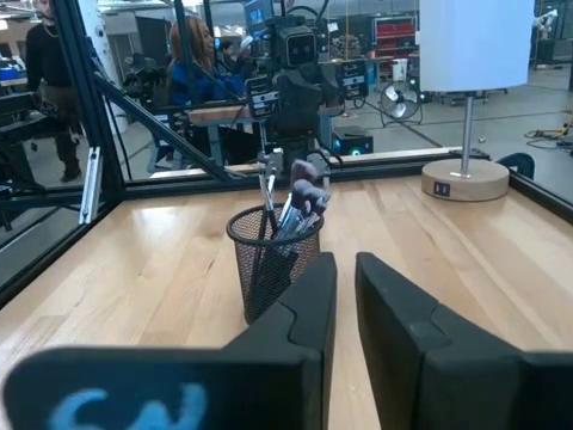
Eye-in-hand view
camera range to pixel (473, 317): 36.6 centimetres
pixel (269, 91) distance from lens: 53.8 centimetres
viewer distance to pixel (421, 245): 51.1 centimetres
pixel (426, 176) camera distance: 69.4 centimetres
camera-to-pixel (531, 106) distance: 393.2 centimetres
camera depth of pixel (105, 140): 73.4 centimetres
